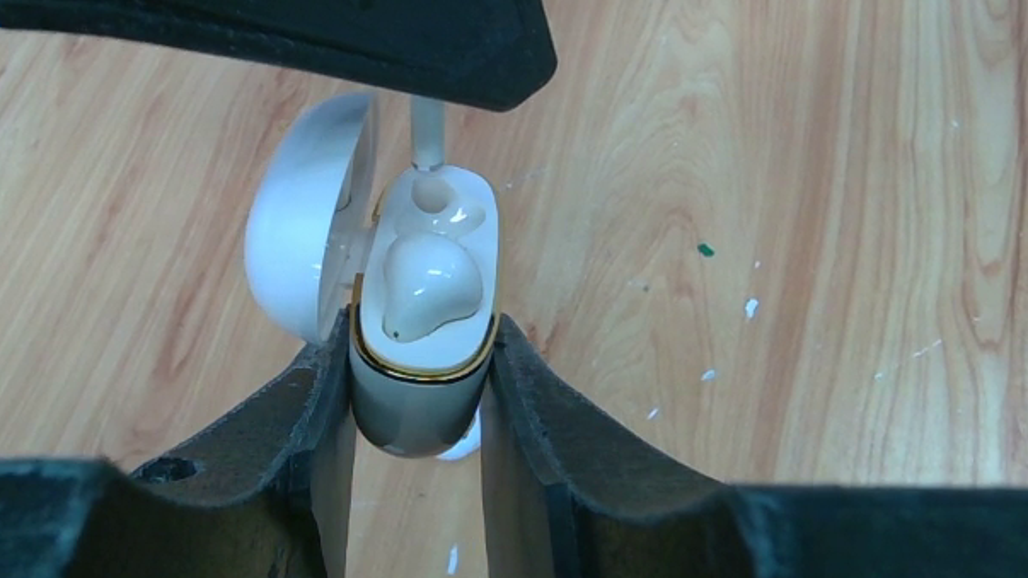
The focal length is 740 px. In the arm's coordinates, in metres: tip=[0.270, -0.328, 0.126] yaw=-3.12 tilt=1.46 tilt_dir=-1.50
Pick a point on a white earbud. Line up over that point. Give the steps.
White earbud: at (430, 266)
Going straight down, the gripper lands at: (424, 324)
Error right in the picture ~ 0.018 m
Error up in the picture ~ -0.010 m (measured parallel to the ground, though from here the point appears above the landing spot)
Picture right, in the arm's axes = (cos(yaw), sin(yaw)) = (cos(-3.12), sin(-3.12)) = (-1.000, -0.022)
Picture up, in the arm's axes = (-sin(yaw), cos(yaw)) = (0.022, -1.000)
Move = error right * picture right + error up * picture up = 0.018 * (-1.000, -0.022) + (-0.010) * (0.022, -1.000) = (-0.018, 0.010) m
Goal = tip + move = (0.270, -0.328) + (-0.018, 0.010) = (0.252, -0.318) m
Distance to move = sqrt((-0.018)**2 + 0.010**2) = 0.021 m
Already lined up (within 0.02 m)? 0.021 >= 0.02, so no
